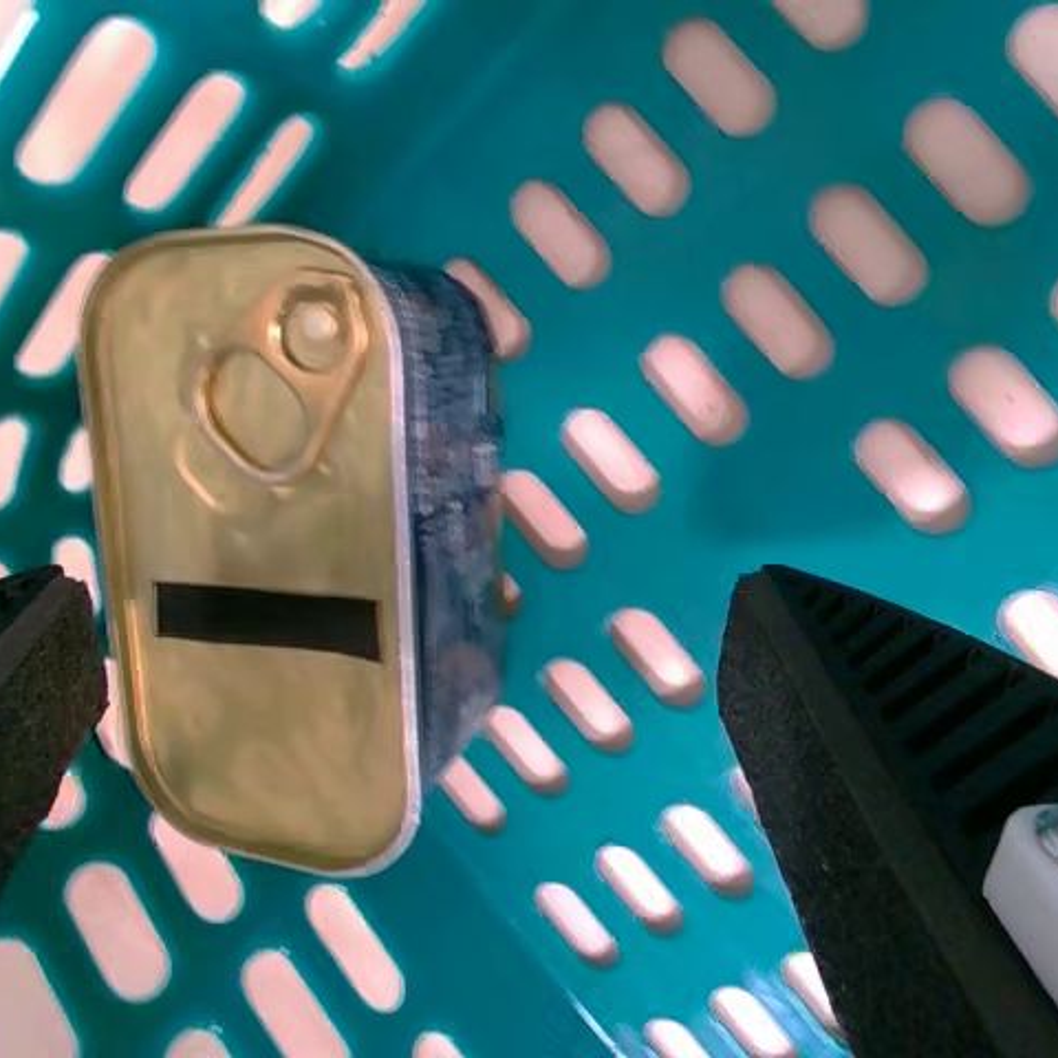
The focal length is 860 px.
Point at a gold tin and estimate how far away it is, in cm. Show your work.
Location: (263, 737)
Opposite edges: (233, 229), (268, 860)
Apparent size = √((268 − 233)² + (860 − 229)²) = 632 px
True size ≈ 10.1 cm
Distance = focal length × true size ÷ apparent size = 860 × 10.1 ÷ 632 = 13.7 cm
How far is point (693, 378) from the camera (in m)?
0.156
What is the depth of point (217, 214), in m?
0.143
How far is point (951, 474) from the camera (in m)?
0.145
